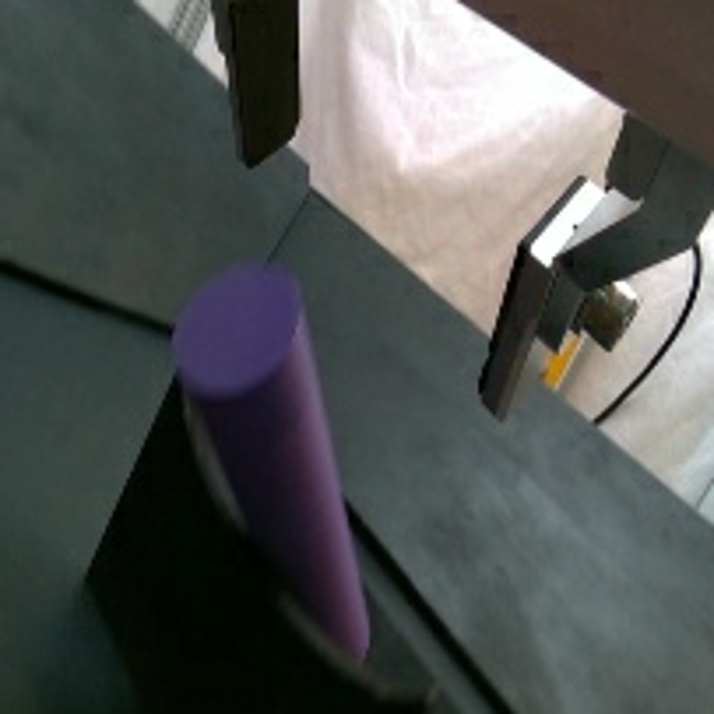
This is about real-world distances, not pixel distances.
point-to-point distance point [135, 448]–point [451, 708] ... 0.187 metres
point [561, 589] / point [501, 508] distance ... 0.058 metres
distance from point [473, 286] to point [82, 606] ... 0.508 metres
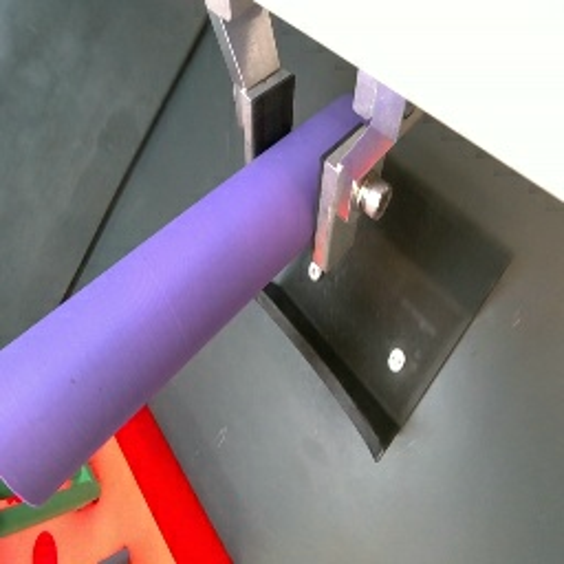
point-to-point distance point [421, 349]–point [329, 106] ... 0.134 metres
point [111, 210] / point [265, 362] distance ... 0.235 metres
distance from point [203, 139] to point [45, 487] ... 0.287 metres
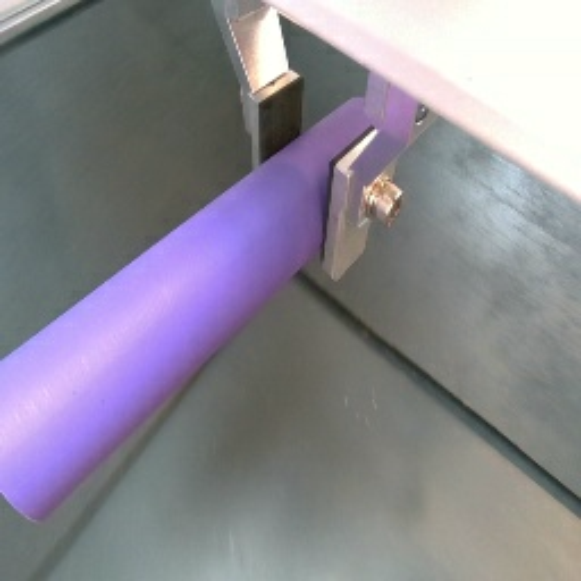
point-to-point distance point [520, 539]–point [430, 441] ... 0.077 metres
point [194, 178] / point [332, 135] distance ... 0.171 metres
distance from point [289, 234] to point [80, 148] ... 0.188 metres
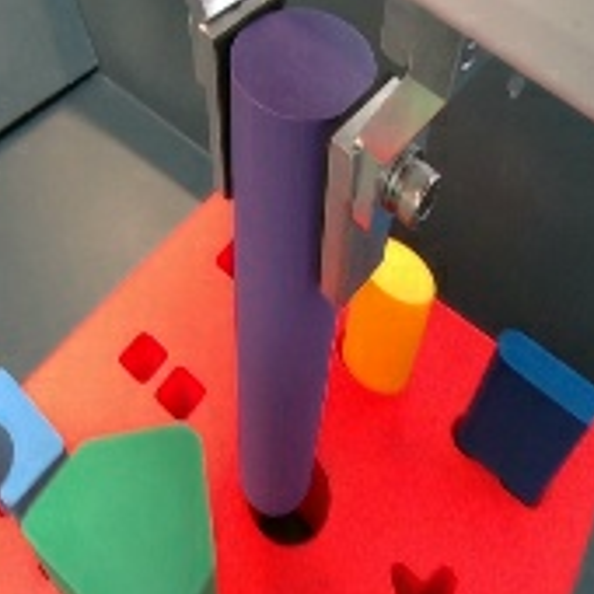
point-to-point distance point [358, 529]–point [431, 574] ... 0.032 metres
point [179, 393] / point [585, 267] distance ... 0.216 metres
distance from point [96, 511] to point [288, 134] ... 0.076 metres
